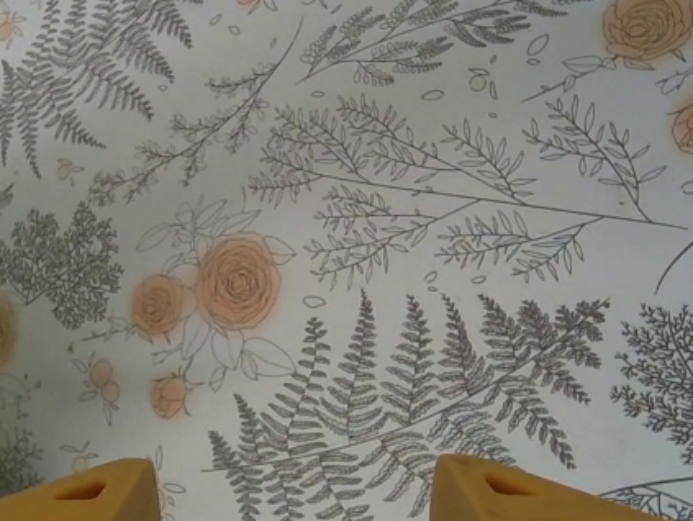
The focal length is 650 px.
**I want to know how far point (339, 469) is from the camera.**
9.4 inches

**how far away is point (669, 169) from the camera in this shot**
8.4 inches

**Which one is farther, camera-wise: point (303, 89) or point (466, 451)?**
point (303, 89)

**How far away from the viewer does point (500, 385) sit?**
8.8 inches

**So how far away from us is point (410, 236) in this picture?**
9.5 inches

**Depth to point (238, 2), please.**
11.2 inches

